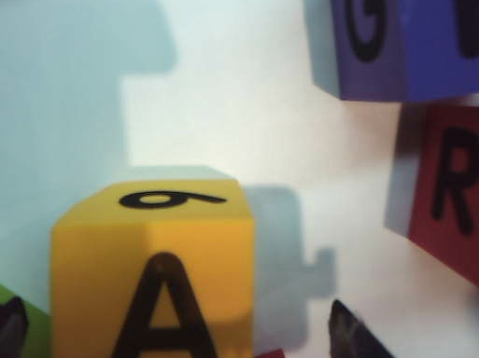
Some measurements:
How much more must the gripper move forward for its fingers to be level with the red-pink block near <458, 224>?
Something like 3.7 cm.
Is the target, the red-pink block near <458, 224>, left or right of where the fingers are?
I'd say right.
